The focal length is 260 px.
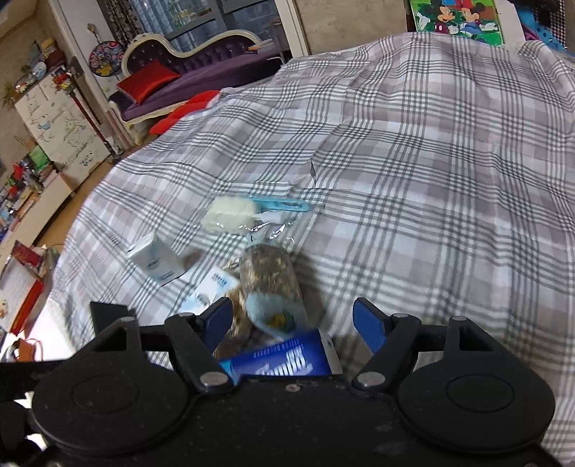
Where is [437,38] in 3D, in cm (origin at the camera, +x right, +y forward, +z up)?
(32.4, 41.9, 45.2)

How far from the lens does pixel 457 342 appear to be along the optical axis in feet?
0.219

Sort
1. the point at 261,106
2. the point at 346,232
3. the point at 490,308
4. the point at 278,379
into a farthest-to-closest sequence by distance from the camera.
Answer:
1. the point at 261,106
2. the point at 346,232
3. the point at 490,308
4. the point at 278,379

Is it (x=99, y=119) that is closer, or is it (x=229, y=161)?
(x=229, y=161)

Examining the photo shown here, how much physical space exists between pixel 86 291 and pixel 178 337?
499 millimetres

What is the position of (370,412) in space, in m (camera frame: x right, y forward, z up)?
(0.016, 0.045, -0.036)

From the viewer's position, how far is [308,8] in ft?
1.941

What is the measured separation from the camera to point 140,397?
0.044 m

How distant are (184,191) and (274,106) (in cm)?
27.3

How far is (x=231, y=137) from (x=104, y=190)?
406 millimetres

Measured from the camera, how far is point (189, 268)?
35.6cm

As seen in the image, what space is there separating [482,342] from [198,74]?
187.3 cm

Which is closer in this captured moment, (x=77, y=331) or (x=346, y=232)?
(x=346, y=232)

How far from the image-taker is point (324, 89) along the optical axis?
19.10 inches

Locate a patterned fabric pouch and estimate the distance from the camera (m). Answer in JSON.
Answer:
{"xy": [270, 280], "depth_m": 0.229}

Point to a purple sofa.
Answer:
(201,71)

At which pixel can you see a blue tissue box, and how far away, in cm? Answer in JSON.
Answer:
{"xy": [280, 359], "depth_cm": 18.1}

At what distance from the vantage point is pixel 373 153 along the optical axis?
1.269 feet

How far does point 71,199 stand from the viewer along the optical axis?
1.906 meters

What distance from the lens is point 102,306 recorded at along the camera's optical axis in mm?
299
